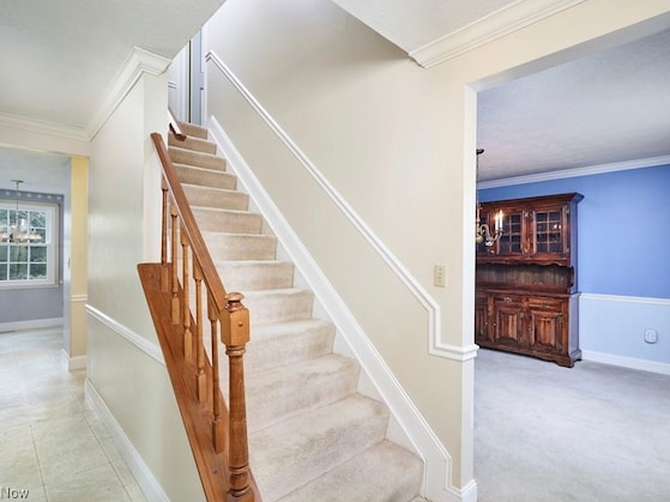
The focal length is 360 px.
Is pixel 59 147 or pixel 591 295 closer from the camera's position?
pixel 59 147

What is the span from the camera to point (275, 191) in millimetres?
3085

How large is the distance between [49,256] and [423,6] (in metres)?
7.83

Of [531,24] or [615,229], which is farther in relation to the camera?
[615,229]

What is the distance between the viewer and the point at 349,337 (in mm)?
2349

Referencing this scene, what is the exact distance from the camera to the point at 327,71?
2.63 metres

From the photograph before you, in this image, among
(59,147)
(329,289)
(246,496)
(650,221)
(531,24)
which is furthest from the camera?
(650,221)

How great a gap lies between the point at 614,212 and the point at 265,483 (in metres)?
4.87

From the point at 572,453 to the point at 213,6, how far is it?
10.6 ft

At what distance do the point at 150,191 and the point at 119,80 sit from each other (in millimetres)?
727

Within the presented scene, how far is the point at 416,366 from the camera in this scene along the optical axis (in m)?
1.97

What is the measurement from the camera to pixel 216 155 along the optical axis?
383 cm

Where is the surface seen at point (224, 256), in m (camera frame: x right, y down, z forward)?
(-0.81, 0.04, 2.69)

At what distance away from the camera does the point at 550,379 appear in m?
3.82

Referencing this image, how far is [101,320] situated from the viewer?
285 cm

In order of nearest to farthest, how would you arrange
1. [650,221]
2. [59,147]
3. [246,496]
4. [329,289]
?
[246,496] → [329,289] → [59,147] → [650,221]

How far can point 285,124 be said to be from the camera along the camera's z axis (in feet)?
9.91

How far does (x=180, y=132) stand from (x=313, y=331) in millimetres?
2311

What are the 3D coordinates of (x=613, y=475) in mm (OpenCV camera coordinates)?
(1676, 1350, 2146)

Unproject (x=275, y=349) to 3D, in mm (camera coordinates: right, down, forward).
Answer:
(-344, 568, 2117)

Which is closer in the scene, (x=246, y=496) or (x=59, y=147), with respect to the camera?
(x=246, y=496)

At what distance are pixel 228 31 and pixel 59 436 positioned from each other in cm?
399

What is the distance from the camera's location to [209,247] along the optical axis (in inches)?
102
